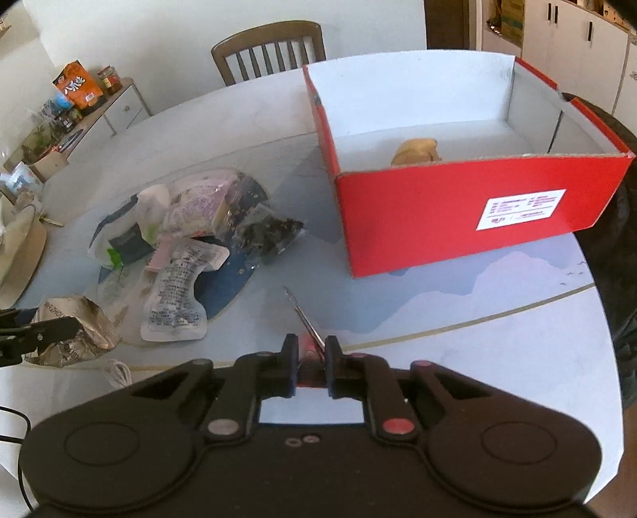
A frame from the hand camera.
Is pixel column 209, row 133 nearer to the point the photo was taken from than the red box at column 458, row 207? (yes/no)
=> no
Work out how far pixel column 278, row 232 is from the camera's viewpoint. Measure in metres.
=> 0.238
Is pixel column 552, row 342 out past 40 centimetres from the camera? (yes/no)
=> no
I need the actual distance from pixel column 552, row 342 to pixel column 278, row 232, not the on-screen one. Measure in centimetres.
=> 24.0
